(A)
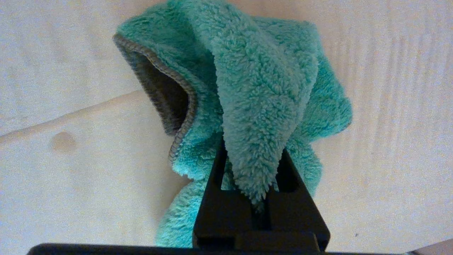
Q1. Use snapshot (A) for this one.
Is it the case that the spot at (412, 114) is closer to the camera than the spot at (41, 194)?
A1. No

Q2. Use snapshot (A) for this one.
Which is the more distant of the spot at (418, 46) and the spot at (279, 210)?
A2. The spot at (418, 46)

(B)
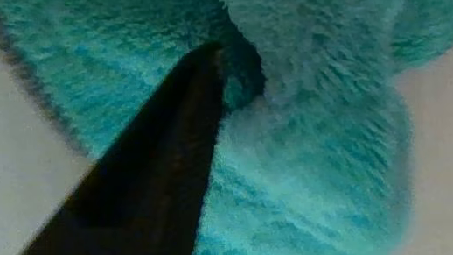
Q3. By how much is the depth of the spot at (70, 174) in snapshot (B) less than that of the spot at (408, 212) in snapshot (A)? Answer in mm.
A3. 37 millimetres

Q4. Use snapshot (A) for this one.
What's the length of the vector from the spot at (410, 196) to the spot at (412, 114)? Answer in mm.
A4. 82 millimetres

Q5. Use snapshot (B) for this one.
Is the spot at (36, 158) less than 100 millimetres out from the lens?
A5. No

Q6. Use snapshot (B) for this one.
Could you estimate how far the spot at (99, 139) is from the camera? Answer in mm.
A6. 180 millimetres

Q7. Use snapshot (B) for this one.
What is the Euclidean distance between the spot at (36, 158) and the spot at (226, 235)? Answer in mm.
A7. 64 millimetres

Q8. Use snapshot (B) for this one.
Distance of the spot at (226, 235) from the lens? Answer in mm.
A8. 168 millimetres

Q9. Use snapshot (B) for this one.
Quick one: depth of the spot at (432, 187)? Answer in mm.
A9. 221 millimetres

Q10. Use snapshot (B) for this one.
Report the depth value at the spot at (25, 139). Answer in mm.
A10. 187 millimetres

